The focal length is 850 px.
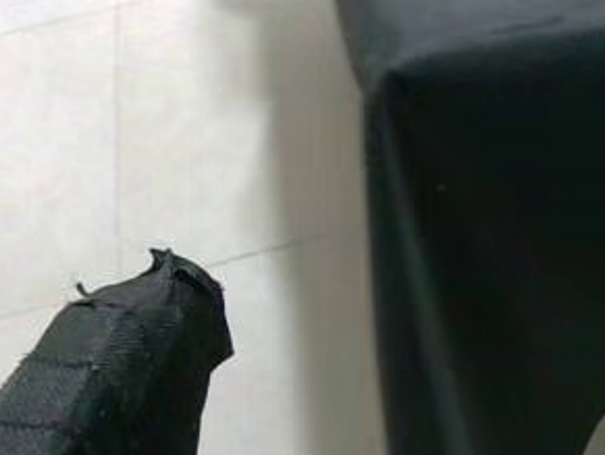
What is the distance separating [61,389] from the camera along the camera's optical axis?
0.07 meters

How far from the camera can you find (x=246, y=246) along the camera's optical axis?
3.345 ft

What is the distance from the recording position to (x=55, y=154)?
115.7 centimetres

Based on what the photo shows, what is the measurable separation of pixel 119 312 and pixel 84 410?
0.047 feet

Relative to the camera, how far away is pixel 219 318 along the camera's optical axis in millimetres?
102

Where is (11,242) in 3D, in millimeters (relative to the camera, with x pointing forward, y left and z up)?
(1087, 340, -17)

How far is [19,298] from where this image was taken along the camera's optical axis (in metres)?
1.04

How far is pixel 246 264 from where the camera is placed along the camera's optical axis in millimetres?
1008

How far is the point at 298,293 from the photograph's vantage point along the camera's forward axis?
0.97 meters

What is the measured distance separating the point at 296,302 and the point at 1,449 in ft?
2.95

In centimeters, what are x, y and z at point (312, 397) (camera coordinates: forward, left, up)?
(90.1, -1.4, -17.7)

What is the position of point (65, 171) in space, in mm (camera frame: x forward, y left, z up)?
(1137, 293, 71)

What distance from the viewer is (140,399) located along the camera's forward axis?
8.0cm

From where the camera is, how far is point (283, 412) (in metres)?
0.90
